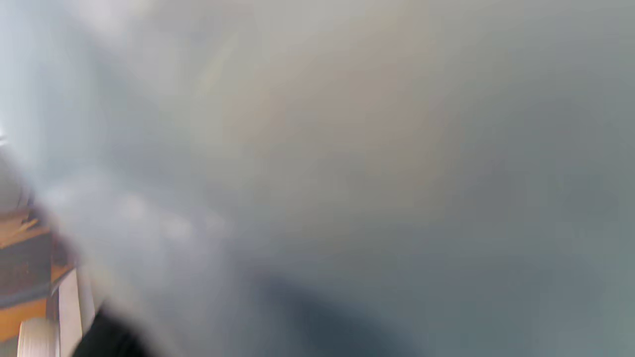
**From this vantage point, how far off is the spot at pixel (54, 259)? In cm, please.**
Approximately 51 centimeters.

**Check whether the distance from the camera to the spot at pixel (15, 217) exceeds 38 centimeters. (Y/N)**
Y.

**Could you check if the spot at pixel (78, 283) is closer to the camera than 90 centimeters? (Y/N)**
Y.

